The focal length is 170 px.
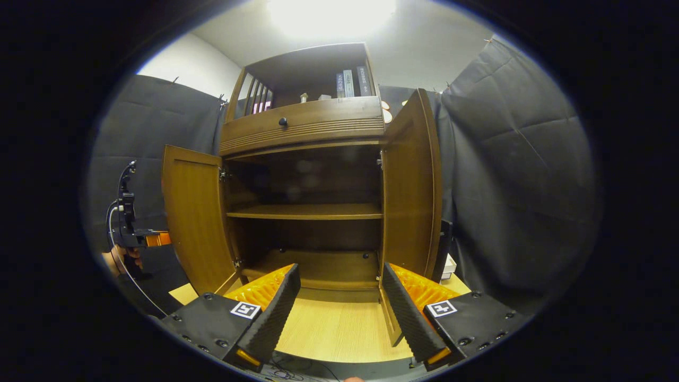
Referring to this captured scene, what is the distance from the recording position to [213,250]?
16.90 inches

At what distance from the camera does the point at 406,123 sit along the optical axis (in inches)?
8.43

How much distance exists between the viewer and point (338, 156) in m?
0.644

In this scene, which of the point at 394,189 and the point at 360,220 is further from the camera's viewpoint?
the point at 360,220

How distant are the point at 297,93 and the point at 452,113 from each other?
3.426 ft

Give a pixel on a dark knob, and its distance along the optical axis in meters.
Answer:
[283,122], 0.440 meters

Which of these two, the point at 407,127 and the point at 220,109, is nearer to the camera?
the point at 407,127

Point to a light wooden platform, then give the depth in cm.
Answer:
(339, 323), 39.2 cm

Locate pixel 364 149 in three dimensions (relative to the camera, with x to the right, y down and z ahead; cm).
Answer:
(7.3, -16.0, 50.7)

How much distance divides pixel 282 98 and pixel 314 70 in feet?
0.995

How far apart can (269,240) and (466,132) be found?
1369mm

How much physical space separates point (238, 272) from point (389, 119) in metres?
1.350

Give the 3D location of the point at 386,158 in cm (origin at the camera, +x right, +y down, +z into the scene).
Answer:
(11.0, -9.9, 38.7)

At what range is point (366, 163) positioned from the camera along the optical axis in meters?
0.812

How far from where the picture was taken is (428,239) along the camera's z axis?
16.7 centimetres

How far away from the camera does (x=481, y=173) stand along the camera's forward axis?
2.217 feet

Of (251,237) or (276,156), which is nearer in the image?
(276,156)

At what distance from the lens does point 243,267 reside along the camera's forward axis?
22.31 inches

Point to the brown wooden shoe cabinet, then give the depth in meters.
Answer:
[305,124], 0.452 meters

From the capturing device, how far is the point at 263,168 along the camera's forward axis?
2.646 ft
